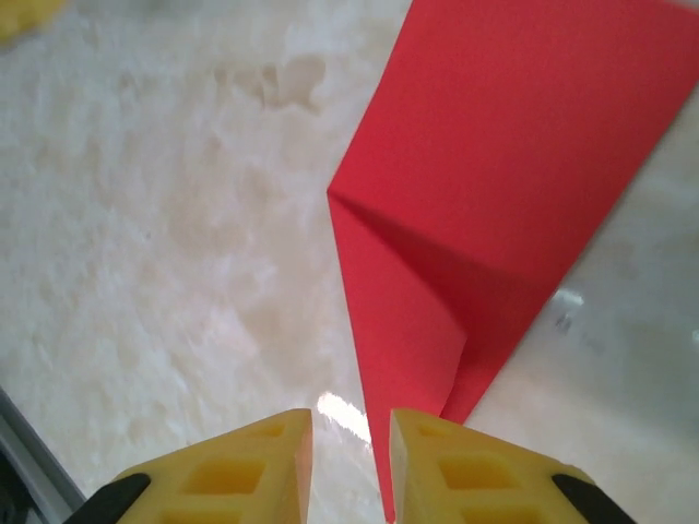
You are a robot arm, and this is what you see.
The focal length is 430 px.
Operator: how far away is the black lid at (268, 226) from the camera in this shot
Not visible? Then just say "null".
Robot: null
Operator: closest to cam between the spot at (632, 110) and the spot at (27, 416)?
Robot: The spot at (632, 110).
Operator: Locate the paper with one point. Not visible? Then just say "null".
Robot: (492, 164)
